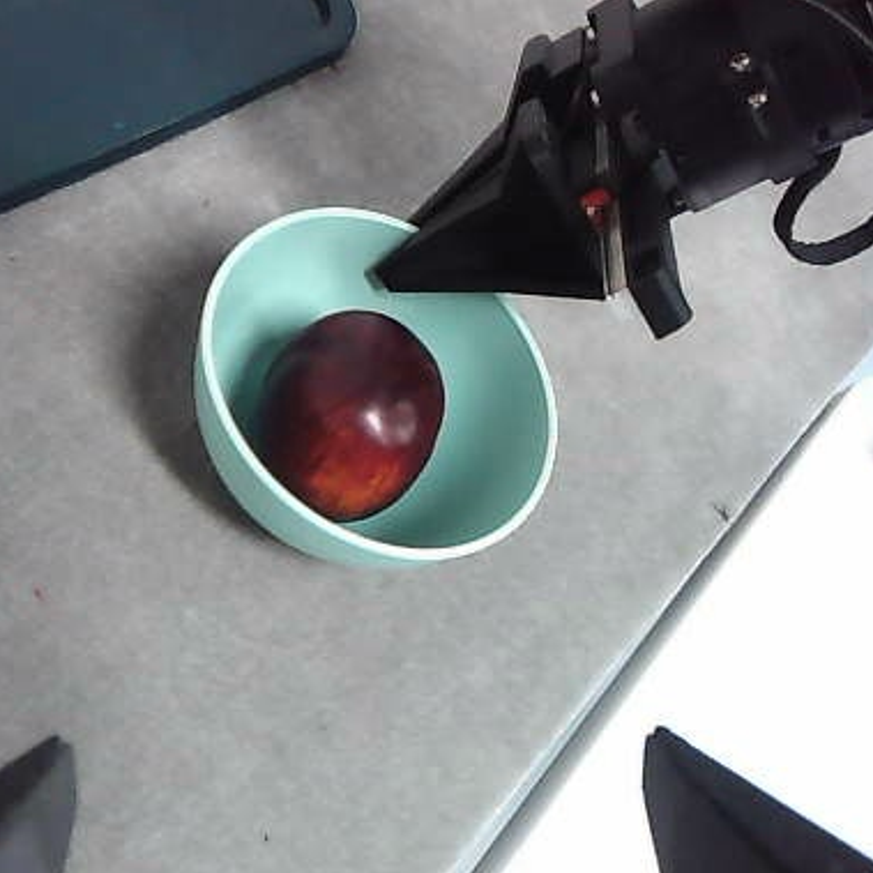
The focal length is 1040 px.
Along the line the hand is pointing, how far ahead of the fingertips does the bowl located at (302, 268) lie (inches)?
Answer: 9.9
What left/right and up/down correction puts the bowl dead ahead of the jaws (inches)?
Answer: left by 0.8 and up by 1.0
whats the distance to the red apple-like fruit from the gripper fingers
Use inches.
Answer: 7.7
